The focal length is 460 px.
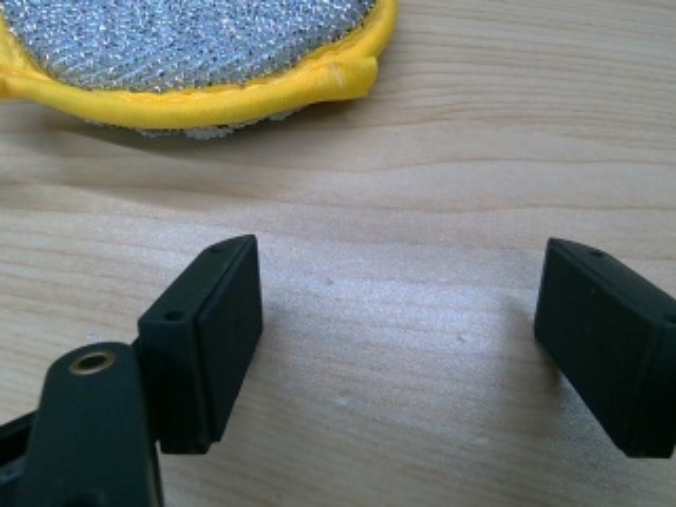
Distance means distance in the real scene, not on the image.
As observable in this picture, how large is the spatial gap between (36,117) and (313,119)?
0.273 ft

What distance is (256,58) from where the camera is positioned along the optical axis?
0.114 meters

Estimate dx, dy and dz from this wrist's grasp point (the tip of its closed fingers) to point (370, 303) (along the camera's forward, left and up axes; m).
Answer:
(-0.004, 0.007, -0.005)

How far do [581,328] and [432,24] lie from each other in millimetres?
123

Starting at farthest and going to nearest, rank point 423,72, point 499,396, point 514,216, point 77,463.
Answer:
point 423,72, point 514,216, point 499,396, point 77,463

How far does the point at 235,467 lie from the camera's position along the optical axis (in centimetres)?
9.3

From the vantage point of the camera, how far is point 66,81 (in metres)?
0.116

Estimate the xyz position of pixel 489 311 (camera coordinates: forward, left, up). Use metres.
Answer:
(0.106, -0.035, -0.014)

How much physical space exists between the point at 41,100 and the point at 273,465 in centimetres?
10.2

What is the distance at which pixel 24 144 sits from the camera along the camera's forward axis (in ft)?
0.449

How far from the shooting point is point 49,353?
106 millimetres

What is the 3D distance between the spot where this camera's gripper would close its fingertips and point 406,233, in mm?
13

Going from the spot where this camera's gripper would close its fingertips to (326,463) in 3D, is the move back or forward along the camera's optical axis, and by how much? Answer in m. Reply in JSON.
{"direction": "back", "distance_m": 0.020}

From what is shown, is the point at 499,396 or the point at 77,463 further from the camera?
the point at 499,396

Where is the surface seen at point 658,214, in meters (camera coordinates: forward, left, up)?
(0.117, -0.085, 0.010)

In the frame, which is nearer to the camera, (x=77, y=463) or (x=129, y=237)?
(x=77, y=463)

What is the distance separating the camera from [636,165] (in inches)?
4.90

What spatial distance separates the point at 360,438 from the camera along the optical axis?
94 mm

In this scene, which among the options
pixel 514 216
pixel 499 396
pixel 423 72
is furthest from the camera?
pixel 423 72

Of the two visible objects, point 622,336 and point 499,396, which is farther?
point 499,396

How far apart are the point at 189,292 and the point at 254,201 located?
0.183 feet

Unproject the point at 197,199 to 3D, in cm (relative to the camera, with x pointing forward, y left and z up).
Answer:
(12.5, 3.7, 1.4)

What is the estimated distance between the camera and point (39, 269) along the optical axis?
0.383 feet

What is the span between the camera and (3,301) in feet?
0.371

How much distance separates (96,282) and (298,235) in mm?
50

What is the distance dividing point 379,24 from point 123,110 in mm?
72

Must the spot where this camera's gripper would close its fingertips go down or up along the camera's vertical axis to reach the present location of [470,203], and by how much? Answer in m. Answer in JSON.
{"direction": "up", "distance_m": 0.020}
